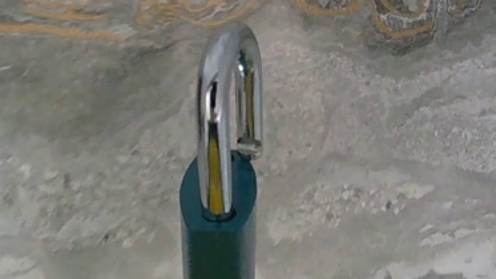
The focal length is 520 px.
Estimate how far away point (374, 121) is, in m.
0.138
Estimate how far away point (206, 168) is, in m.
0.071
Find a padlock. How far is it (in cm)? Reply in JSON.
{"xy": [220, 181], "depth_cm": 7.1}
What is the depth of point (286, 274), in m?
0.138
